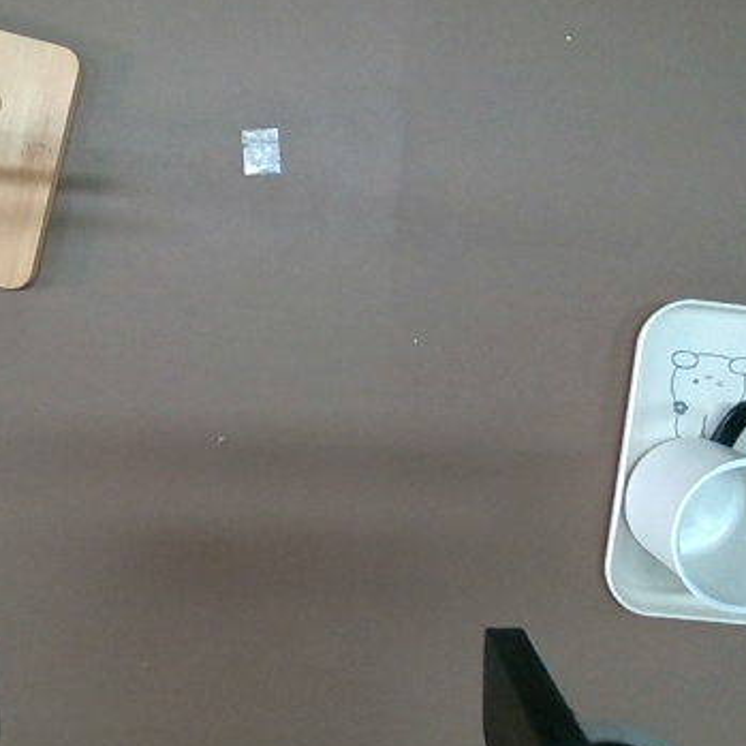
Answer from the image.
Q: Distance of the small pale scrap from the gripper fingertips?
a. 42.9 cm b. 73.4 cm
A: a. 42.9 cm
